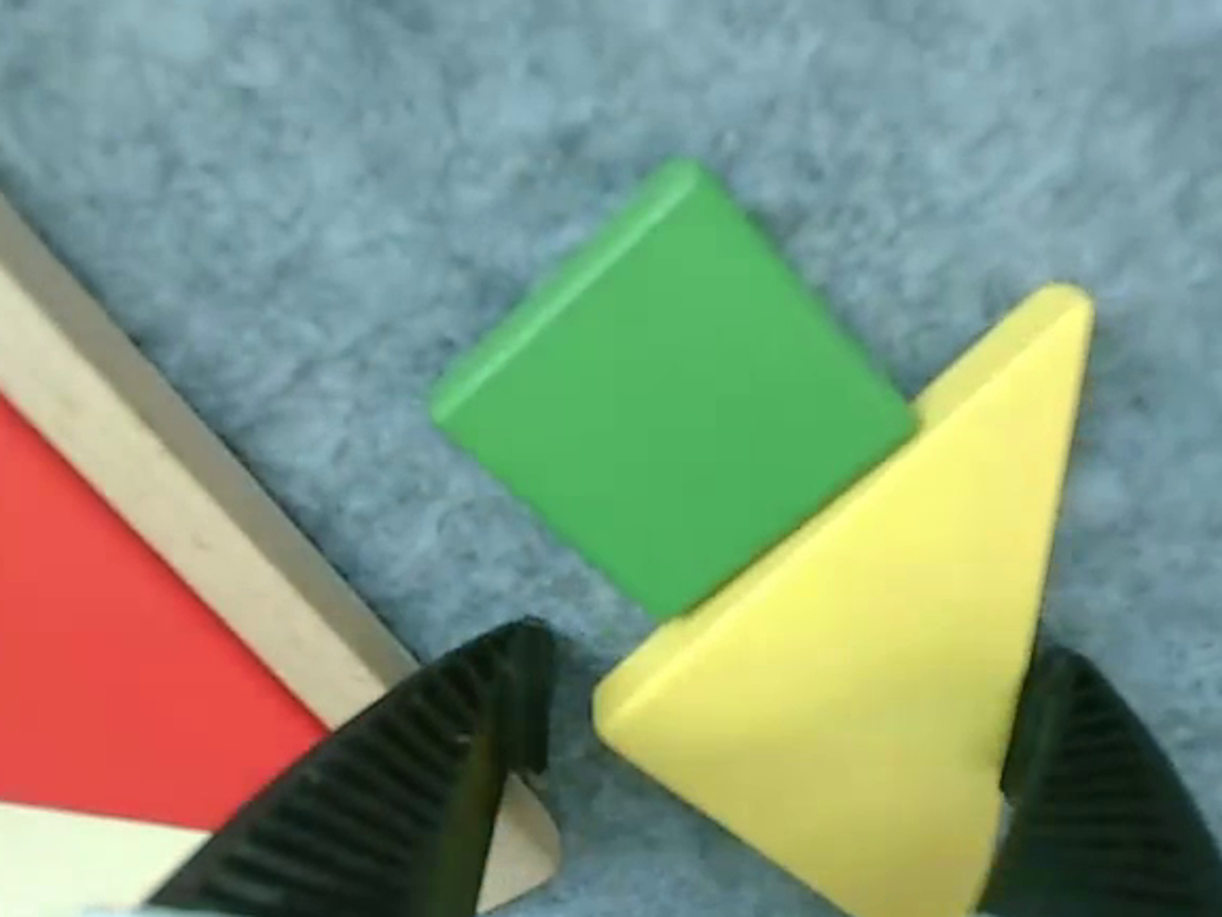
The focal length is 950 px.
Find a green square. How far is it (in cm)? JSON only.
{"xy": [676, 388], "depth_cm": 9.1}
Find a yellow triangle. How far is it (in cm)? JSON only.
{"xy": [877, 663], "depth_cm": 10.5}
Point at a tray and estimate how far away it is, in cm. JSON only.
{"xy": [178, 515], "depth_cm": 9.8}
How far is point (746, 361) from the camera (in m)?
0.090
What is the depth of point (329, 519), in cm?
10.9
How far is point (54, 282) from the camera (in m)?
0.092
